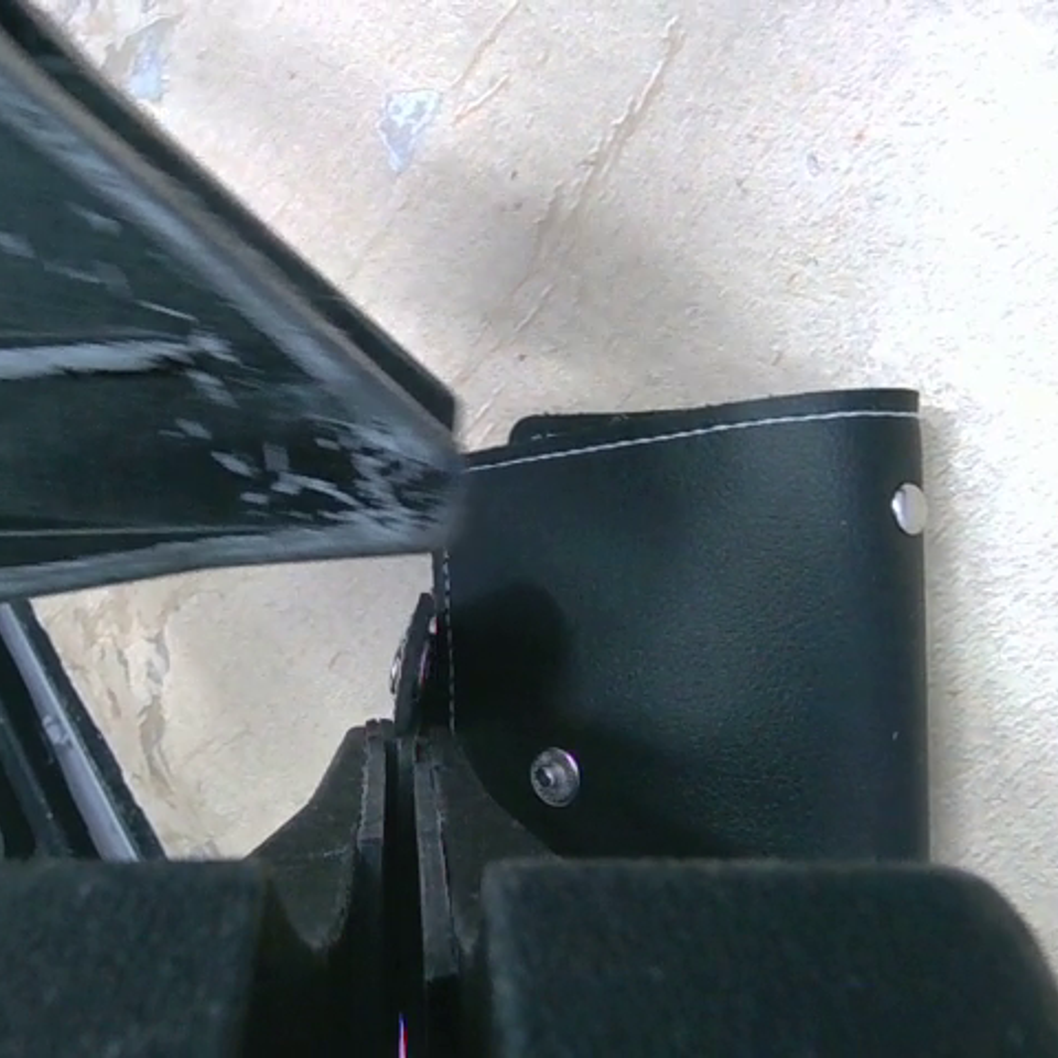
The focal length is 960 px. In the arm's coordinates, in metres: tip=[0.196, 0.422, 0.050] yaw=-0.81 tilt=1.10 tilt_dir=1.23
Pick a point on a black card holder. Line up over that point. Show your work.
Black card holder: at (682, 567)
Spot straight below the gripper: (456, 708)
Offset right in the image ≈ 0.041 m
Offset up in the image ≈ 0.021 m
Image right, in the arm's axes = (cos(yaw), sin(yaw)) = (cos(-0.81), sin(-0.81)) = (0.689, -0.724)
Image up, in the arm's axes = (-sin(yaw), cos(yaw)) = (0.724, 0.689)
Move = offset right × image right + offset up × image up = 0.041 × (0.689, -0.724) + 0.021 × (0.724, 0.689) = (0.043, -0.015) m
Goal = tip + move = (0.196, 0.422) + (0.043, -0.015) = (0.239, 0.407) m
Distance to move = √(0.043² + (-0.015)²) = 0.046 m
Lined up already (within 0.02 m)? 0.046 ≥ 0.02, so no
